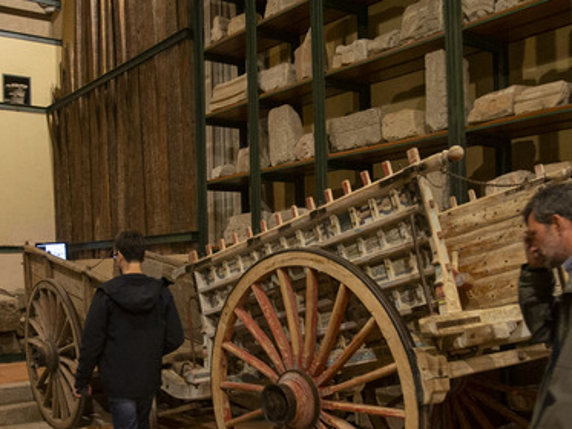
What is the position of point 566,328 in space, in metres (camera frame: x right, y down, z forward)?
(0.79, 0.33, 2.11)

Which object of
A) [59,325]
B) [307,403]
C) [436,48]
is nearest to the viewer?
[307,403]

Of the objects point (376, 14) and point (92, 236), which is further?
point (92, 236)

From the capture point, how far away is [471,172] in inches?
212

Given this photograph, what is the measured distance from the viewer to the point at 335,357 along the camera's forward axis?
3442mm

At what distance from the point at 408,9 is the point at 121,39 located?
5.20m

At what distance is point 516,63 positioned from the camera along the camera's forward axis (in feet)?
17.7

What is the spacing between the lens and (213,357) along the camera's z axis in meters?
4.05

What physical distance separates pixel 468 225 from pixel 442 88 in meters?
1.95

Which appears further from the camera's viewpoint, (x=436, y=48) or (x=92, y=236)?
(x=92, y=236)

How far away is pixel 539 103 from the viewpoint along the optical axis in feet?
14.7

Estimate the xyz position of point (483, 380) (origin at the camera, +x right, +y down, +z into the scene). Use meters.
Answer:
(1.12, 0.95, 4.21)

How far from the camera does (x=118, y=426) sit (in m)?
3.87

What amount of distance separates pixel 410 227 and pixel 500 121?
1608mm

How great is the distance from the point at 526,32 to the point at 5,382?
5.70 metres

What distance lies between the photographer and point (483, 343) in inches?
126

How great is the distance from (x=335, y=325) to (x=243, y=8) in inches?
206

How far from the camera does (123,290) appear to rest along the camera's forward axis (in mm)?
3910

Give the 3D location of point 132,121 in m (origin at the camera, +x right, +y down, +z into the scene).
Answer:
(-1.87, -1.10, 9.08)

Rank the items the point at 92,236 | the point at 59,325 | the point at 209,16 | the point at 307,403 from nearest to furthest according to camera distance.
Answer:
the point at 307,403 → the point at 59,325 → the point at 209,16 → the point at 92,236

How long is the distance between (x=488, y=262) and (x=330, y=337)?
78 centimetres

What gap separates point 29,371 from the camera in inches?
268

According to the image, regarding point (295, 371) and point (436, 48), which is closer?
point (295, 371)
